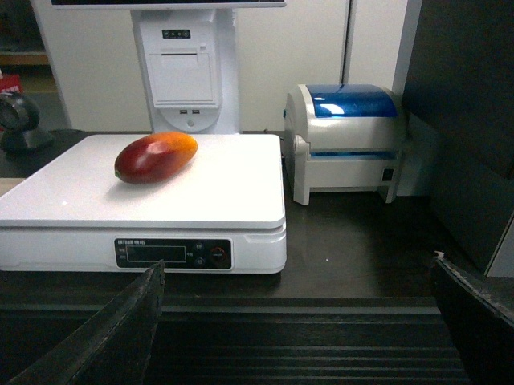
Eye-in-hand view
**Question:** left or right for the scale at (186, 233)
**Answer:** Left

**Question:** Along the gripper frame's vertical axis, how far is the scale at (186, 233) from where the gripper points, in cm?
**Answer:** Down by 14.2 centimeters

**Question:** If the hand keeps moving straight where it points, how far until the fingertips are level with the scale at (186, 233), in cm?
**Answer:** 21.4 centimeters

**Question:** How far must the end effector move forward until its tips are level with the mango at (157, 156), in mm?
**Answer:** 291 millimeters

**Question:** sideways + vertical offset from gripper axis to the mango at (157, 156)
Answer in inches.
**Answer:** Left by 5.6 inches, down by 3.3 inches

